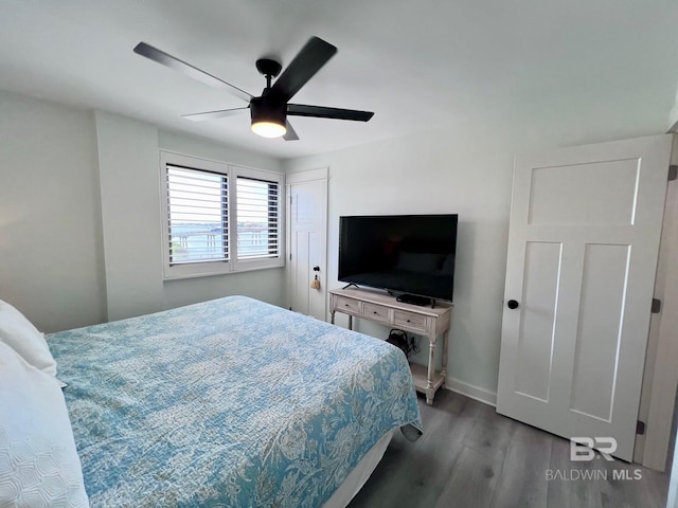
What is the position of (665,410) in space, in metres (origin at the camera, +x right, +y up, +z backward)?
(2.03, -0.97, -1.65)

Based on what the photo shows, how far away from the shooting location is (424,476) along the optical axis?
162 centimetres

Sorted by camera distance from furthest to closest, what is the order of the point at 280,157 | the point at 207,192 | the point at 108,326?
1. the point at 280,157
2. the point at 207,192
3. the point at 108,326

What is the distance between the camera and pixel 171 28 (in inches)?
52.9

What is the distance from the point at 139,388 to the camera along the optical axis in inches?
49.2

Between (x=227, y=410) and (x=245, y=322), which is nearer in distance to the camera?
(x=227, y=410)

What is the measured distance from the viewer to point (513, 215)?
6.81 ft

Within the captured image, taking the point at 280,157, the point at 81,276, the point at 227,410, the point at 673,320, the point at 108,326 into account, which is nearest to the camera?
the point at 227,410

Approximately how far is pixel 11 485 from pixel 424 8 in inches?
81.0

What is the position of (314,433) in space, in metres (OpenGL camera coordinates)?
(-0.10, -0.74, -1.10)

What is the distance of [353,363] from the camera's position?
1.49 metres

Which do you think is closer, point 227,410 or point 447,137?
point 227,410

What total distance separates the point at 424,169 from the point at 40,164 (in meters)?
3.32

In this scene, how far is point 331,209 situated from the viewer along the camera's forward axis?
3393mm

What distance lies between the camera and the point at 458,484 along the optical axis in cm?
157

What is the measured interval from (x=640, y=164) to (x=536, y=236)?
668 millimetres

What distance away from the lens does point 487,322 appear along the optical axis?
91.7 inches

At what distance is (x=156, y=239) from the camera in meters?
2.71

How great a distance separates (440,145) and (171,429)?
109 inches

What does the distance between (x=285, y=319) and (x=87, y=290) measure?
6.23 ft

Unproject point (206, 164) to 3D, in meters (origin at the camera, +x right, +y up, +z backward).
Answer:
(-1.54, 1.03, -3.07)

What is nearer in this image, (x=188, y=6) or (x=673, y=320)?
(x=188, y=6)

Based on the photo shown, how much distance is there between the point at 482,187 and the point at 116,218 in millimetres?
3340
